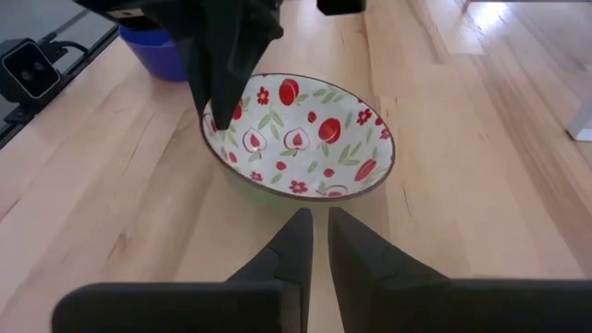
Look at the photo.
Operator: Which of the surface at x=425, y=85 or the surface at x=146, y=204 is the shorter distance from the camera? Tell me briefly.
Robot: The surface at x=146, y=204, I think.
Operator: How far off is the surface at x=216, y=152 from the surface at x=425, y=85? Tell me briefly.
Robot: Straight line: 23.2 cm.
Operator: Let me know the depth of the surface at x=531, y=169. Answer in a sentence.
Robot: The surface at x=531, y=169 sits about 23.5 cm away.
